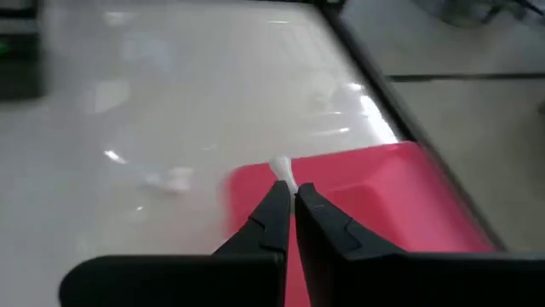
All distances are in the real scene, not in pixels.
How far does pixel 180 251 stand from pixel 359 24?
245.1cm

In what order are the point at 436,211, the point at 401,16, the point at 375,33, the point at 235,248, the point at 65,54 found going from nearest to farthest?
the point at 235,248 → the point at 436,211 → the point at 65,54 → the point at 375,33 → the point at 401,16

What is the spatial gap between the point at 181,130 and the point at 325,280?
0.239 m

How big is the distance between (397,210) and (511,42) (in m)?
3.577

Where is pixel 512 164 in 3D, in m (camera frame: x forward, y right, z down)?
(1.767, 1.549, 0.080)

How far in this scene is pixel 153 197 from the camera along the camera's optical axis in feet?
0.769

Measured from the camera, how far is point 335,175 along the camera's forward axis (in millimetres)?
252

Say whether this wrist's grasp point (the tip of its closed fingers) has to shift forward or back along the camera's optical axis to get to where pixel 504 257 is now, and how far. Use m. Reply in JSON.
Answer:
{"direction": "back", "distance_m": 0.073}

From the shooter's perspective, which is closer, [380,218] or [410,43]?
[380,218]

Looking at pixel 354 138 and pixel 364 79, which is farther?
pixel 364 79

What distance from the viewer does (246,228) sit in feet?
0.228

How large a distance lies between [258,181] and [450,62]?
264.7 cm

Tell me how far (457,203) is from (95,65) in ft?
1.233

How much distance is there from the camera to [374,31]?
7.351 ft

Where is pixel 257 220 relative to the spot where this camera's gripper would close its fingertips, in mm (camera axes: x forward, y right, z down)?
(-35, -14, 0)

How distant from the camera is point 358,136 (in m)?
0.333

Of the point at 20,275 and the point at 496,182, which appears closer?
the point at 20,275

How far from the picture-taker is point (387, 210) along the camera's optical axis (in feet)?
0.924

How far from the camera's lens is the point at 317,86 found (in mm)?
366

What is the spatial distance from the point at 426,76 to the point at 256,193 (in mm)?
2276

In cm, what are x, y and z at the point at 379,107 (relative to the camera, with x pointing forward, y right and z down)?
(37.4, 14.6, -6.0)

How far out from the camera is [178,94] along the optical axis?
0.994 ft

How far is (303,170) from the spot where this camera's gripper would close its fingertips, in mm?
118

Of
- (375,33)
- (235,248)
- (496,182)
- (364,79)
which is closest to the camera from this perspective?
(235,248)

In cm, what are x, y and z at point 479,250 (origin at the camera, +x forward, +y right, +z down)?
(21.2, 16.0, 7.6)

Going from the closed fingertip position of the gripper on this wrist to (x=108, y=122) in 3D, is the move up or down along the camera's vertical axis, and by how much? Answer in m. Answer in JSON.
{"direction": "up", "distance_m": 0.046}

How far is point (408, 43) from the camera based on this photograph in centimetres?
227.1
